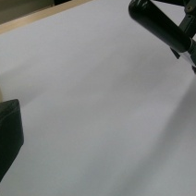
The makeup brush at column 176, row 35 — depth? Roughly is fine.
16 centimetres
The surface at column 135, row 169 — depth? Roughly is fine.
20 centimetres
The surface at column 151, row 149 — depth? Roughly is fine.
22 centimetres
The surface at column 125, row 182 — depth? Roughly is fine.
19 centimetres
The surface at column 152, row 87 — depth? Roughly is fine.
30 centimetres
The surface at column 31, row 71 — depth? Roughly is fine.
32 centimetres
